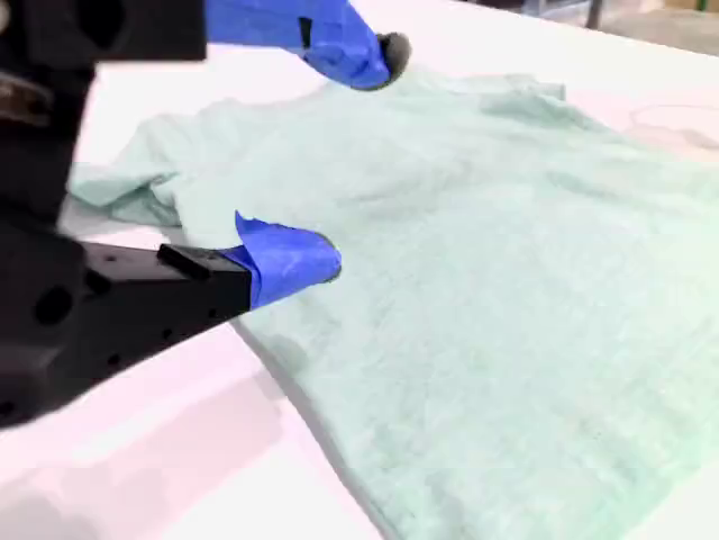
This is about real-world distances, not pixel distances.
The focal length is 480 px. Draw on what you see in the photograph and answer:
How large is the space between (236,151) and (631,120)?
23.4 centimetres

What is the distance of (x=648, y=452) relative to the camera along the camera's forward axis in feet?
0.419

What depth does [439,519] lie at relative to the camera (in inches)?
4.44

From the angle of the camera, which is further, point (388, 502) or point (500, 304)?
point (500, 304)

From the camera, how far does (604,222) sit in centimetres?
20.7

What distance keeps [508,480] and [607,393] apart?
1.71 inches

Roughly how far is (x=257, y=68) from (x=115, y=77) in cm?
10.3

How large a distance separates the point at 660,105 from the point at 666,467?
0.906 ft

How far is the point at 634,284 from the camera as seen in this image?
6.96 inches

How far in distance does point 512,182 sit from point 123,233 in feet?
0.573

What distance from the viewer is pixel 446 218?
211mm

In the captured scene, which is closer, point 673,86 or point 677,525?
point 677,525

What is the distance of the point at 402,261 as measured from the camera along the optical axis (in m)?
0.188

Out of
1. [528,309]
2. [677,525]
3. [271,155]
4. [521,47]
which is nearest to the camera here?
[677,525]

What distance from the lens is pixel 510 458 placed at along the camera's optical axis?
0.408 feet

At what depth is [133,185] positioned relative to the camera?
8.76 inches

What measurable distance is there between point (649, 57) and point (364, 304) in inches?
14.25

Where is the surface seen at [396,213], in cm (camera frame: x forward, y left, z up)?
(21.5, -0.5, 2.3)

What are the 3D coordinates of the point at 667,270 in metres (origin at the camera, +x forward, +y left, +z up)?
(0.183, -0.105, -0.004)

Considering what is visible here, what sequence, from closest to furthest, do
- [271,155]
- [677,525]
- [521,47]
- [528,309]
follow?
[677,525] < [528,309] < [271,155] < [521,47]

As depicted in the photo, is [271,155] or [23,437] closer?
[23,437]

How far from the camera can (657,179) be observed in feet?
0.762

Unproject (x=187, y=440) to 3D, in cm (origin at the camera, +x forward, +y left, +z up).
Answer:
(12.9, 5.2, -5.2)
